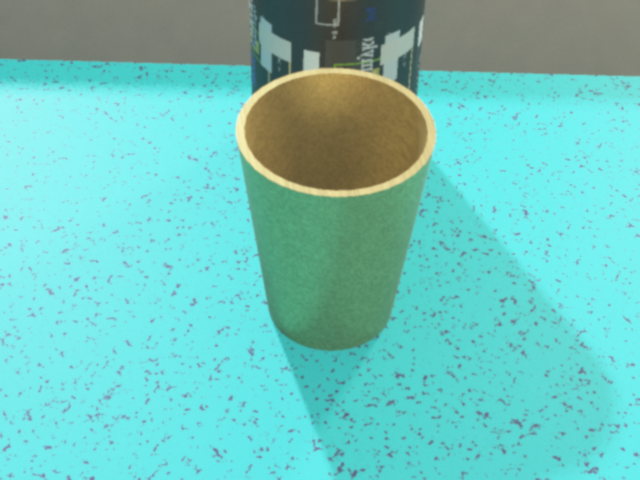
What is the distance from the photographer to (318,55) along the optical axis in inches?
21.83

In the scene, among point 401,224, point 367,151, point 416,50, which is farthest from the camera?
point 416,50

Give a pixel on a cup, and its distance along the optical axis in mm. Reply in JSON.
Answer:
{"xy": [329, 233], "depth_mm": 487}

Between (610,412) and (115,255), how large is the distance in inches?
8.43

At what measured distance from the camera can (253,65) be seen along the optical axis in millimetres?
590

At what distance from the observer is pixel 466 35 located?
2.705ft

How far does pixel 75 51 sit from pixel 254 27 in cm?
29.4

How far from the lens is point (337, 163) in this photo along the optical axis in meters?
0.547

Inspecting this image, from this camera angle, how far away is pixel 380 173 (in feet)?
1.775

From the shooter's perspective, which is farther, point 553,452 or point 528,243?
point 528,243

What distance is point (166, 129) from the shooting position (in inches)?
25.23

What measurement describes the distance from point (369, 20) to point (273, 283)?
4.40 inches

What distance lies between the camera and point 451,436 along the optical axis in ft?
1.689

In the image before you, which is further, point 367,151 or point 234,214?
point 234,214

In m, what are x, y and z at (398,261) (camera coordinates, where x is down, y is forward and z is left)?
(0.008, 0.521, -0.030)

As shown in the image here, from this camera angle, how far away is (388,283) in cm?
52.5

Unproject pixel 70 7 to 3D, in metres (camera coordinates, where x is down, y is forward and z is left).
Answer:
(-0.139, 0.816, 0.149)

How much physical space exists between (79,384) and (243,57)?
0.355m
